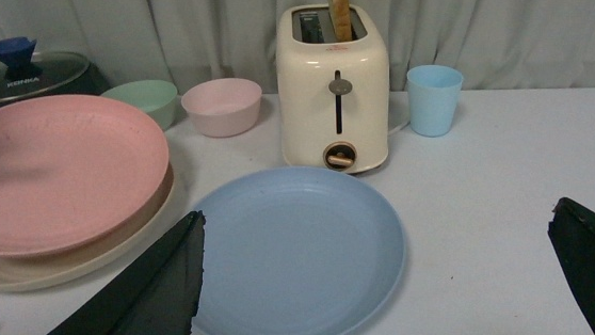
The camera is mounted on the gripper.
Operator: Suppose the image is mirrored so that its top and bottom trade places. Is the beige plate seen at column 80, row 257 then on the left or right side?
Robot: left
Operator: Should a centred tool travel towards or away from the right side of the frame to grab the beige plate seen at column 80, row 257?
Robot: away from
